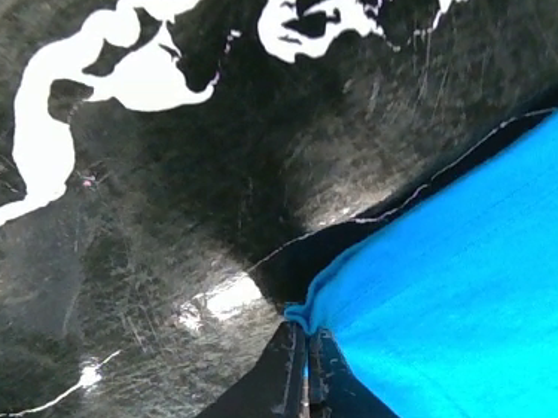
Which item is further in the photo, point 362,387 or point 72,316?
point 72,316

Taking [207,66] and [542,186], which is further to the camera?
[542,186]

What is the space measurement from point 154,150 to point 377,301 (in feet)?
0.218

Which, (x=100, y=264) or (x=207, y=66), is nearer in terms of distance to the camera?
(x=207, y=66)

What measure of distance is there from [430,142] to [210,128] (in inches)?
1.92

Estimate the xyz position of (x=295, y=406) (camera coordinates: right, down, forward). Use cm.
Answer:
(0.3, 3.2, 9.2)

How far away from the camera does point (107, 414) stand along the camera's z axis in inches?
6.60

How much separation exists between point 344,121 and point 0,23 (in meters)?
0.068

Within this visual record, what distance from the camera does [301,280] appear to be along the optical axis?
14.8cm

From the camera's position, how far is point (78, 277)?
5.55 inches

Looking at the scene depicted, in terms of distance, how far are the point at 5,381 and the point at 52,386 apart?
0.012m

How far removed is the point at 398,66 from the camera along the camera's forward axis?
0.121 metres

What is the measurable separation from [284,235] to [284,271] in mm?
11

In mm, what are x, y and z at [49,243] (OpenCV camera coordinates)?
(-52, 8, 135)

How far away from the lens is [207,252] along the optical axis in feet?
0.463

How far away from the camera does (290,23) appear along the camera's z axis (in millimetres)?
114

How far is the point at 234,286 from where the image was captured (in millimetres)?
147

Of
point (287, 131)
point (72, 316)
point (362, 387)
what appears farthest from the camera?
point (72, 316)

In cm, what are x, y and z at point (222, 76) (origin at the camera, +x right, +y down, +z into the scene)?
(-1.1, -2.6, 11.9)

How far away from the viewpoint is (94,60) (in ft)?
0.377

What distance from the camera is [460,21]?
0.385 ft

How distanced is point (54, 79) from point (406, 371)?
11.6 cm

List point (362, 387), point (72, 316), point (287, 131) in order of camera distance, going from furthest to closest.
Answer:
point (72, 316), point (287, 131), point (362, 387)
